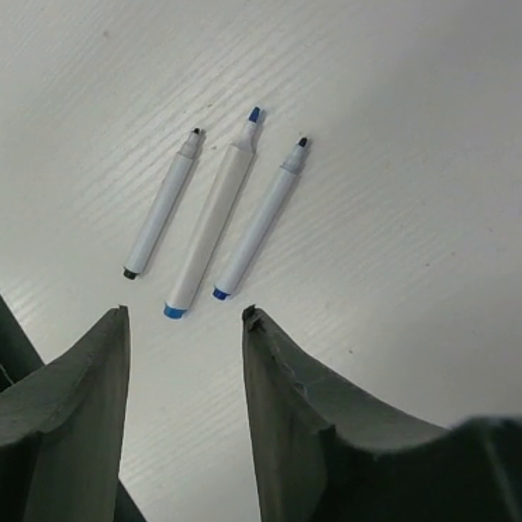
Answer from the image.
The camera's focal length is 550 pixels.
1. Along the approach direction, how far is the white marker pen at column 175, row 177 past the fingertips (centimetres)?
About 12.0 cm, forward only.
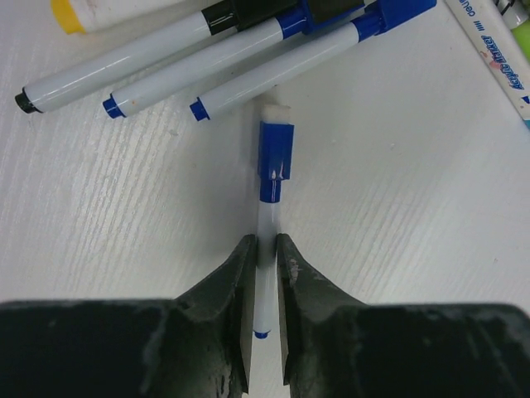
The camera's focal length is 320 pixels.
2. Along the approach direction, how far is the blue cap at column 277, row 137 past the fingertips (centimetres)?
About 2.1 cm, forward only.
